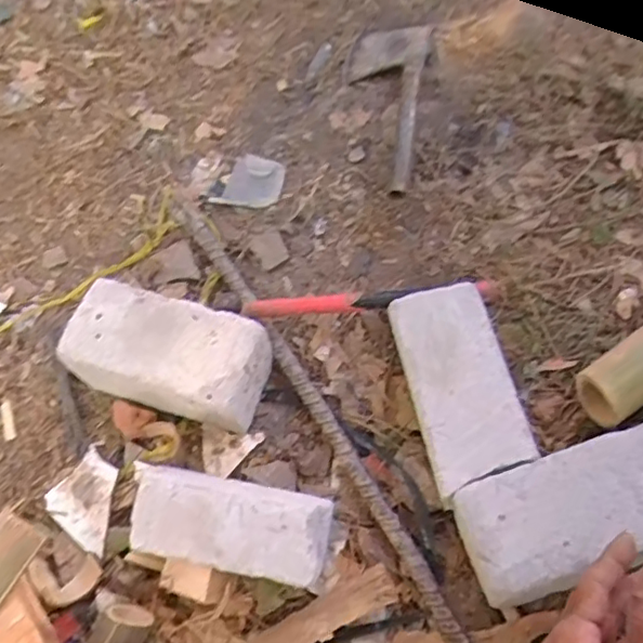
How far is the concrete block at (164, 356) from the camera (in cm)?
69.3
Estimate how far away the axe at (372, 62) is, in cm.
81.9
